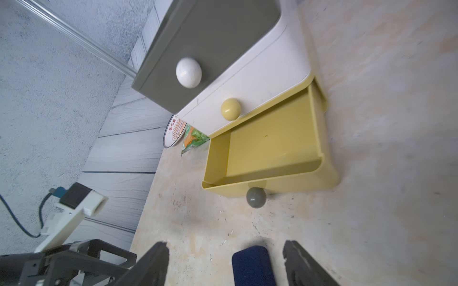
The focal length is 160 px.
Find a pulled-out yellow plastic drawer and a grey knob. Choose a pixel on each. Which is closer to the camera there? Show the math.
Pulled-out yellow plastic drawer: at (271, 154), depth ≈ 27.3 cm
Grey knob: at (256, 196), depth ≈ 22.1 cm
Comparison: 22.1 < 27.3
Answer: grey knob
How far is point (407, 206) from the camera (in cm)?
14.9
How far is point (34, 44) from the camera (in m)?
0.538
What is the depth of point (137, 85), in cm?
22.4
